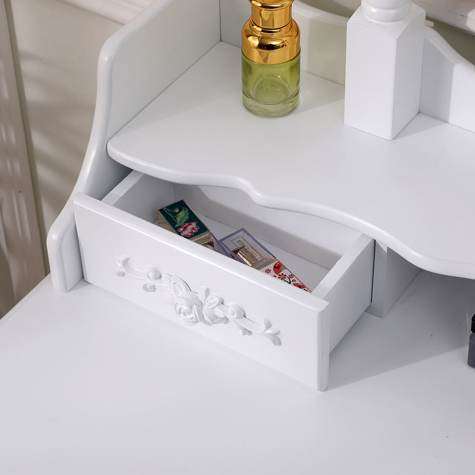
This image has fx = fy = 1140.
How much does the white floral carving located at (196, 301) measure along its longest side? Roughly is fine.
0.14 metres
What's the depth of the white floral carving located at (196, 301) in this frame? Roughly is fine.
0.91 metres
